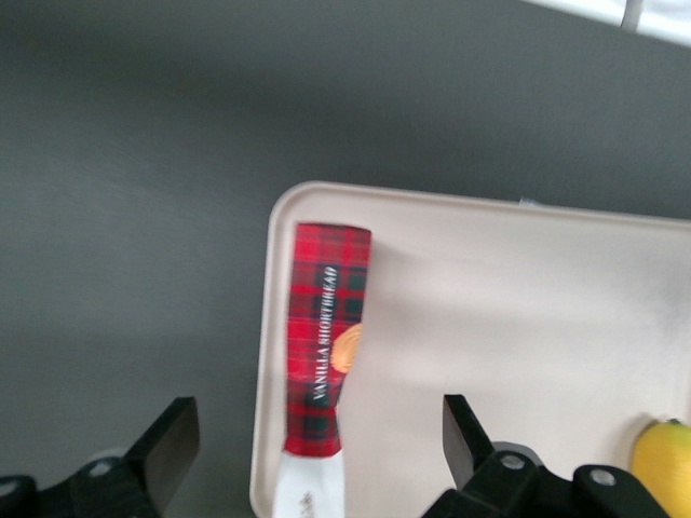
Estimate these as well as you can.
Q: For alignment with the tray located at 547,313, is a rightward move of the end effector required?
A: Yep
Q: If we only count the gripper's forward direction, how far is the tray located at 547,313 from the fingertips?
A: 17.7 cm
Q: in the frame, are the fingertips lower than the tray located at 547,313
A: Yep
